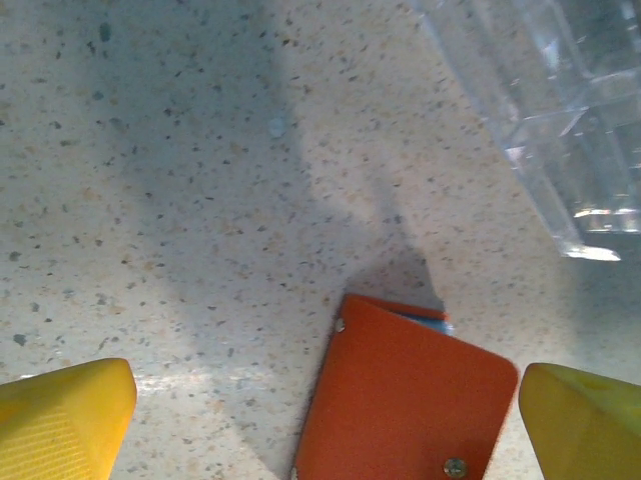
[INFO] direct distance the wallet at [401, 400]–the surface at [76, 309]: 5.0 inches.
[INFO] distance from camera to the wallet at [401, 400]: 6.2 inches.
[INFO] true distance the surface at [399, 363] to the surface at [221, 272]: 3.2 inches.
